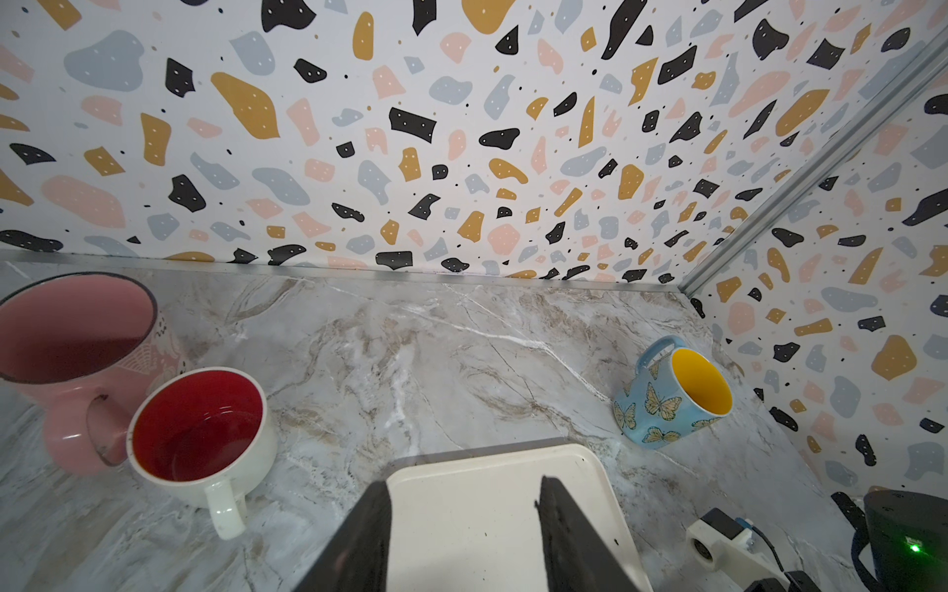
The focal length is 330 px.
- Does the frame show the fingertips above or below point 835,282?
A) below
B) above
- A) below
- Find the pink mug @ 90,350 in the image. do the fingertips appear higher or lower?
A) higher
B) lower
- B) lower
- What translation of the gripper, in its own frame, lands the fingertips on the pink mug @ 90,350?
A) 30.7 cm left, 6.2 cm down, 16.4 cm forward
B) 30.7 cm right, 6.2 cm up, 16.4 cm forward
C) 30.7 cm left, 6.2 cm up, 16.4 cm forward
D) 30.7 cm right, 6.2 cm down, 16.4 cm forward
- A) 30.7 cm left, 6.2 cm down, 16.4 cm forward
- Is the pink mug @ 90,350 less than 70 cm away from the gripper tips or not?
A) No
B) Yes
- B) Yes
